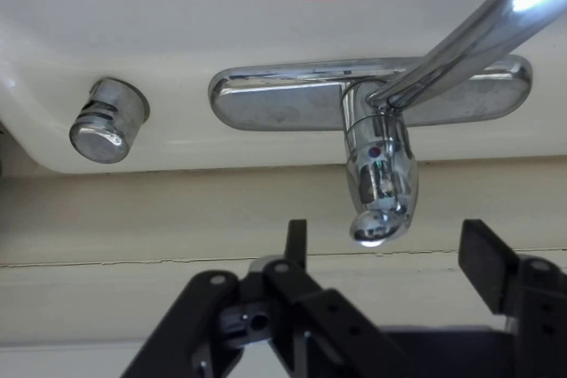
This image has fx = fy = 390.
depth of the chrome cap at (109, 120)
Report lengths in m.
It's roughly 0.283 meters from the lens.
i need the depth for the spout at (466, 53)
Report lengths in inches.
It's roughly 7.4 inches from the lens.
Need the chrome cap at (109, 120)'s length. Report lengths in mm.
It comes to about 66 millimeters.
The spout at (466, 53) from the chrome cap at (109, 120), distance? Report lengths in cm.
approx 24.1 centimeters
